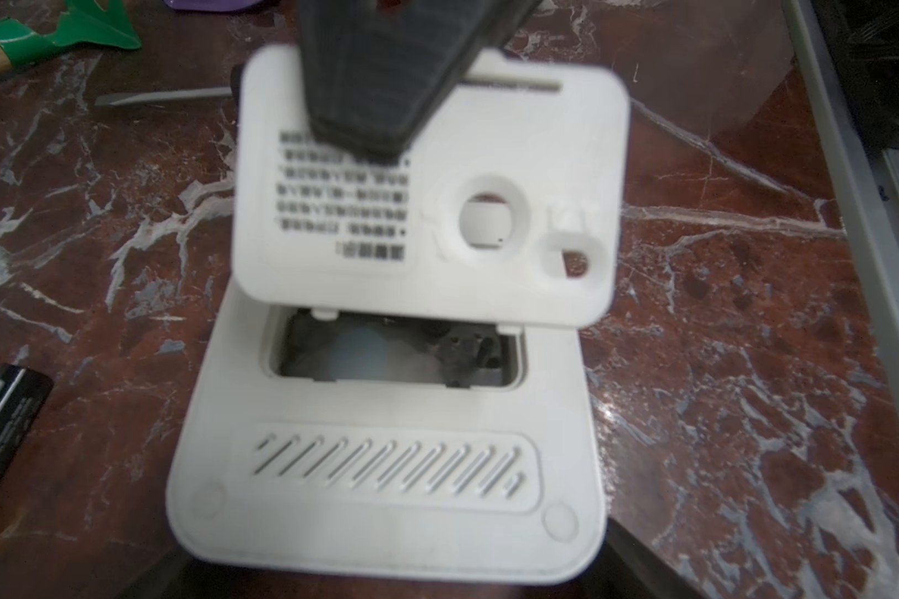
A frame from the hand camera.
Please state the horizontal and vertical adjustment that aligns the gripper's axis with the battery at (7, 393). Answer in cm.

Left by 11.8 centimeters, up by 2.2 centimeters

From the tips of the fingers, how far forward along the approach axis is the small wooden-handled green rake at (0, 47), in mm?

172 millimeters

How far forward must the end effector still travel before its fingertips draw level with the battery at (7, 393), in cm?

2.8 centimeters

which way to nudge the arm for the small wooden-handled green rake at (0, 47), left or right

Left

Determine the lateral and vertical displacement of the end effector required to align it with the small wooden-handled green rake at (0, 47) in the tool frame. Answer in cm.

Left by 21.1 centimeters, up by 12.3 centimeters

